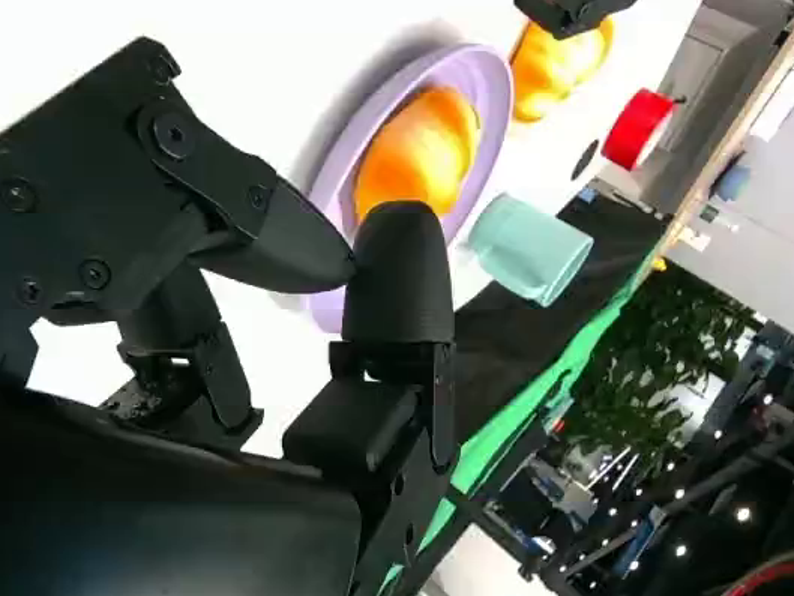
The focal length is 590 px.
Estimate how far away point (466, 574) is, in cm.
163.7
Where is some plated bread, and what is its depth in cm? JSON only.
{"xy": [418, 147], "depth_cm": 30.9}
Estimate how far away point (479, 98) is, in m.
0.38
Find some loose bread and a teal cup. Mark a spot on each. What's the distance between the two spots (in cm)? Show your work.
Loose bread: at (560, 57), depth ~ 38.5 cm
Teal cup: at (530, 245), depth ~ 53.5 cm
Offset across the image ~ 9.7 cm
Depth offset = 53.5 - 38.5 = 15.0 cm
Total distance = sqrt(offset across the image**2 + depth offset**2) = sqrt(9.7**2 + 15.0**2) = 17.9 cm
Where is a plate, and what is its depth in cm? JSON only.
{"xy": [485, 80], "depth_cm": 35.9}
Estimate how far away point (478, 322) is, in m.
1.08
